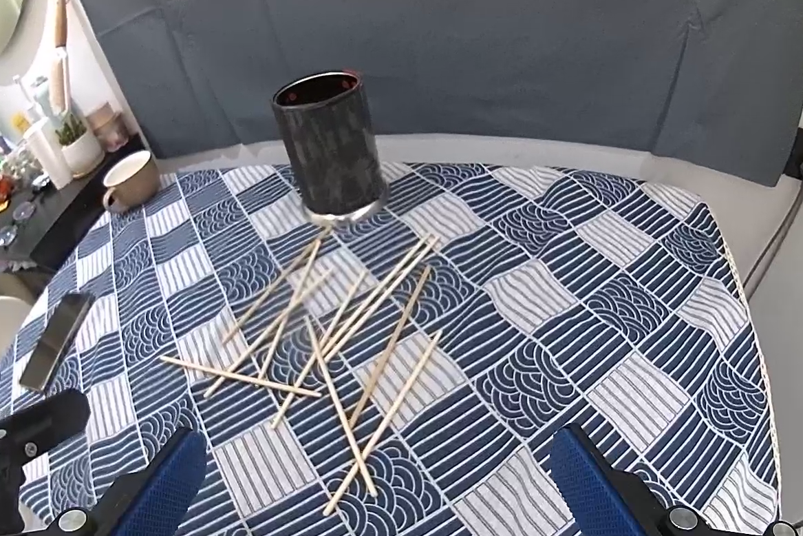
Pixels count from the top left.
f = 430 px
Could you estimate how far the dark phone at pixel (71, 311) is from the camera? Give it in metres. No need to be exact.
Seen from the camera, the dark phone at pixel (71, 311) lies at a depth of 0.50 metres.

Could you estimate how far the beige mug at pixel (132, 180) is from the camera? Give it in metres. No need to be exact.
Seen from the camera, the beige mug at pixel (132, 180) lies at a depth of 0.61 metres.

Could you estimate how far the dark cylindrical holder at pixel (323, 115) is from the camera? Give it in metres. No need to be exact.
Seen from the camera, the dark cylindrical holder at pixel (323, 115) lies at a depth of 0.40 metres.

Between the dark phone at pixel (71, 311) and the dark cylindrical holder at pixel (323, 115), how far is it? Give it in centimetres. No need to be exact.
Between the dark cylindrical holder at pixel (323, 115) and the dark phone at pixel (71, 311), the distance is 44 centimetres.

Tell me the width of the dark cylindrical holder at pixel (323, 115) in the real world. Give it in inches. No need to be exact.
A gripper closing on the dark cylindrical holder at pixel (323, 115) needs an opening of about 4 inches.

